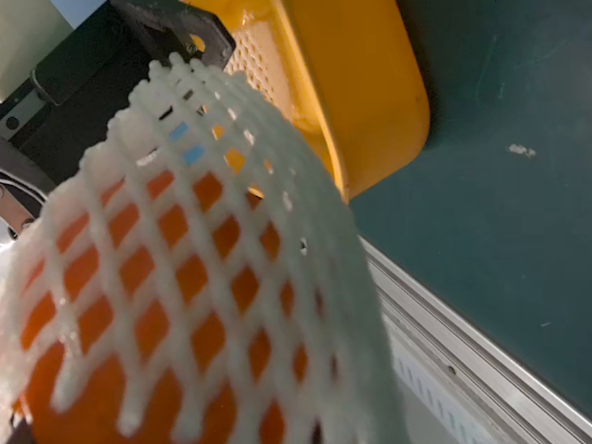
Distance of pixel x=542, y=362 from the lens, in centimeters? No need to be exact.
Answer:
I'd say 29 centimeters.
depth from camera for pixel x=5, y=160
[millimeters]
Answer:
It's about 161 millimeters away.
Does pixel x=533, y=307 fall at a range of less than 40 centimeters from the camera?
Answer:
yes
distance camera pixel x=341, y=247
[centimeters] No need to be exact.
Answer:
It's 9 centimeters away.
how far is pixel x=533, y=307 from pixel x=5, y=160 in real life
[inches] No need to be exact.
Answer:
It's about 10 inches.
